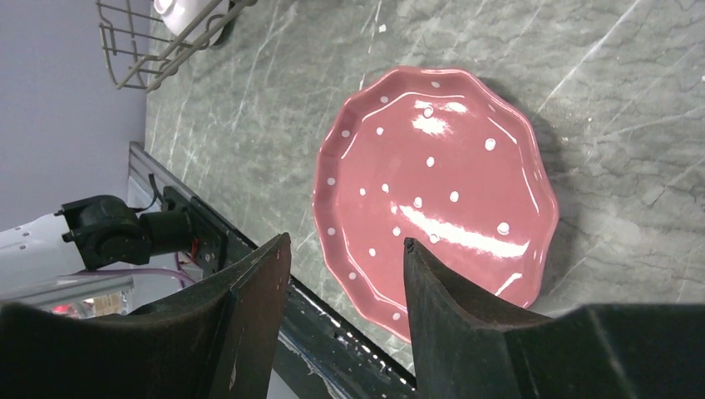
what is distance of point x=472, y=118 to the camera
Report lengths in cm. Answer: Point x=472, y=118 is at a depth of 23.2 cm.
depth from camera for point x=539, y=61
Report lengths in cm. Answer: Looking through the camera, point x=539, y=61 is about 21.1 cm away.
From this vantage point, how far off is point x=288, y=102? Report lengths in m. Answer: From where the picture was taken, point x=288, y=102 is about 0.371 m away.
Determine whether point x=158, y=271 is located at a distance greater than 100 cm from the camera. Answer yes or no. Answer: no
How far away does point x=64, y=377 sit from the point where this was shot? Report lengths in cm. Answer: Seen from the camera, point x=64, y=377 lies at a depth of 4.0 cm.
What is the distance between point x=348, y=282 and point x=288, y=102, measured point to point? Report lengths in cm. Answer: The real-world distance between point x=348, y=282 and point x=288, y=102 is approximately 19.3 cm.
